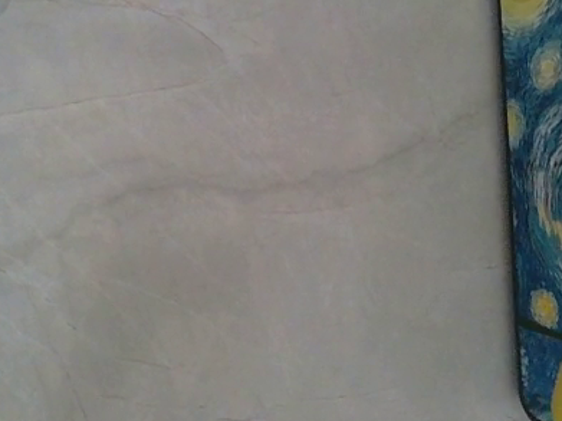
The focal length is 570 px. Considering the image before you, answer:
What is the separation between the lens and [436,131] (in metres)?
0.290

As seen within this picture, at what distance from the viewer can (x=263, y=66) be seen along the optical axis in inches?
10.54

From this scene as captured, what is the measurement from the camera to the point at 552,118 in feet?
0.854

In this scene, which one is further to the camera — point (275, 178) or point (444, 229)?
point (444, 229)

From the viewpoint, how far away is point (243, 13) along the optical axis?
0.870 feet

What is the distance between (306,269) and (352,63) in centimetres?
10.4

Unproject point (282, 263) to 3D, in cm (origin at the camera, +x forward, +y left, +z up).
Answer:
(27.1, -0.1, -2.5)

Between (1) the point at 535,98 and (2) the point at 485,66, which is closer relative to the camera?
(1) the point at 535,98

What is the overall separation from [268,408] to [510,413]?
130 millimetres

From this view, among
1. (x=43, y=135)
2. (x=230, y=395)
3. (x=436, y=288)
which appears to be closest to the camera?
(x=43, y=135)

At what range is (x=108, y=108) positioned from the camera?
251 mm

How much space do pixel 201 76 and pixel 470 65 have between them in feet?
0.465

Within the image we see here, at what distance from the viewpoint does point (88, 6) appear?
248 mm

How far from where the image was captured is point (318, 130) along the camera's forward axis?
27.5 centimetres

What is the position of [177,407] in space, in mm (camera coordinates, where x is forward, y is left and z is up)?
(260, 47, -89)

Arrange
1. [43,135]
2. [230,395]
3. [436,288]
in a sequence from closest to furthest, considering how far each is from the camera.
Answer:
[43,135] → [230,395] → [436,288]

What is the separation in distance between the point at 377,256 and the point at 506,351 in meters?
0.088

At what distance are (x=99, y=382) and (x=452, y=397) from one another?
172 millimetres

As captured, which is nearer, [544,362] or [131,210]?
[131,210]

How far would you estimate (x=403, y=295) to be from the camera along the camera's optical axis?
286mm

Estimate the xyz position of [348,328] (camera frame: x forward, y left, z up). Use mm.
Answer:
(280, -33, -57)

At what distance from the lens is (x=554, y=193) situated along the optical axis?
26.3 cm

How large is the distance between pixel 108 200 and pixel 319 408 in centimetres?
14.0
